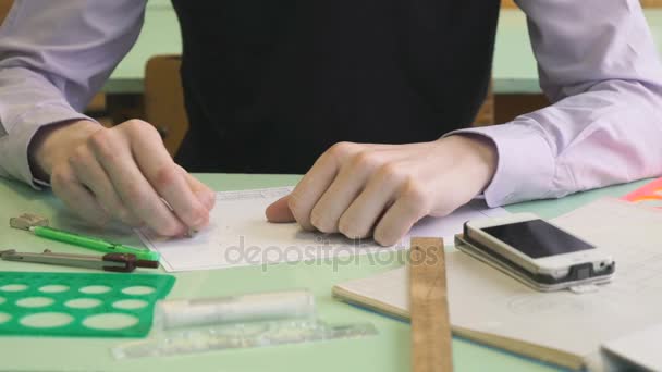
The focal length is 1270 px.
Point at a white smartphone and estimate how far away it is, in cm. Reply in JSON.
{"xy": [538, 250], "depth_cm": 83.6}
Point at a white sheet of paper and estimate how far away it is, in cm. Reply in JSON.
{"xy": [279, 239], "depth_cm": 94.0}
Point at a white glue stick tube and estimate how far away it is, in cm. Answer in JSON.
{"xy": [233, 309], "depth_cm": 79.3}
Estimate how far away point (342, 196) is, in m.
0.930
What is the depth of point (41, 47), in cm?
122.8
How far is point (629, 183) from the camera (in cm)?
109.5
